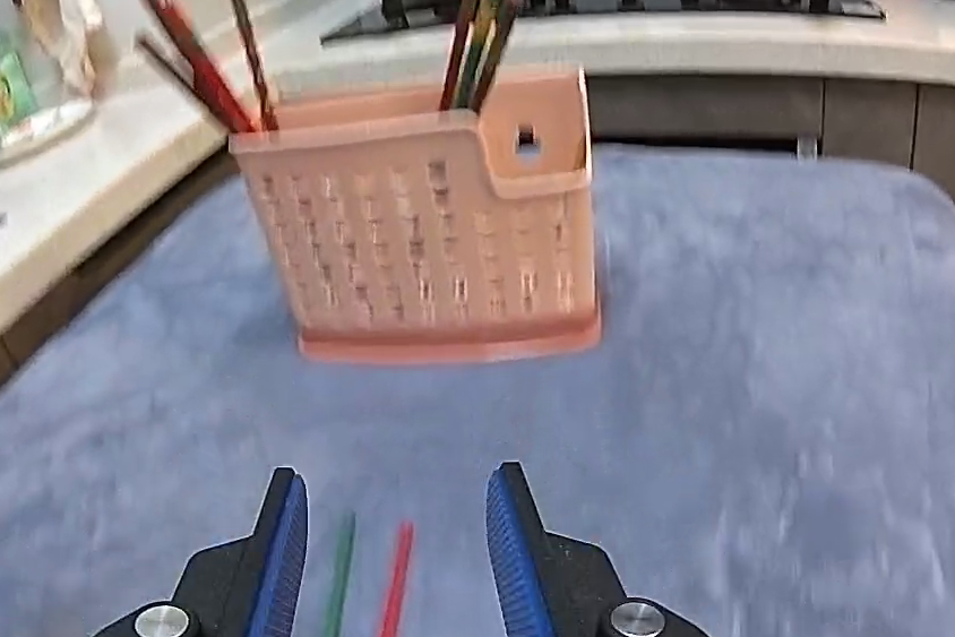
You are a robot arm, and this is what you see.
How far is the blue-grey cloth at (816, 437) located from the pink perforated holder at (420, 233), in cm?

About 22.8 cm, straight-line.

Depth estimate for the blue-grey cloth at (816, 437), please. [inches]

Looks like 11.7 in.

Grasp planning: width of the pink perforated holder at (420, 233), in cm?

I'd say 17.8 cm.

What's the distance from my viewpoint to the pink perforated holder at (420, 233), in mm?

Somewhere near 362 mm.

